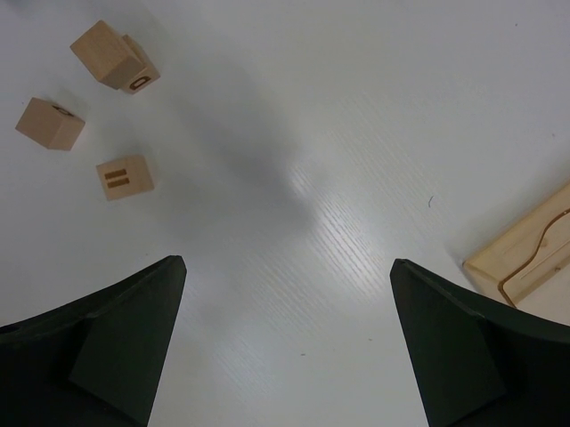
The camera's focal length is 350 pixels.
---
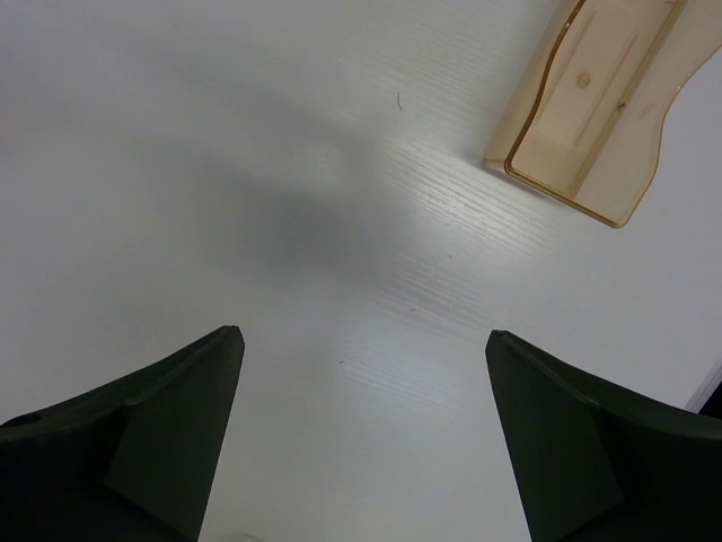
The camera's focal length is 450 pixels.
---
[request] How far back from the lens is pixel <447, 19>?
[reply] roughly 278 millimeters
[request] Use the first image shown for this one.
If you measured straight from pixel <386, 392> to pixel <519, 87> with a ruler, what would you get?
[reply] roughly 319 millimeters
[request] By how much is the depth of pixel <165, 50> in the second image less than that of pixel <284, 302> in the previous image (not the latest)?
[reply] 53 millimeters
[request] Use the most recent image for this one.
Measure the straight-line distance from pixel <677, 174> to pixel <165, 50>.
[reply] roughly 353 millimeters
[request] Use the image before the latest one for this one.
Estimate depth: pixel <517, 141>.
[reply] roughly 323 millimeters
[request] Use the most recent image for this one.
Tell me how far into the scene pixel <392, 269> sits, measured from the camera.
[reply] roughly 321 millimeters
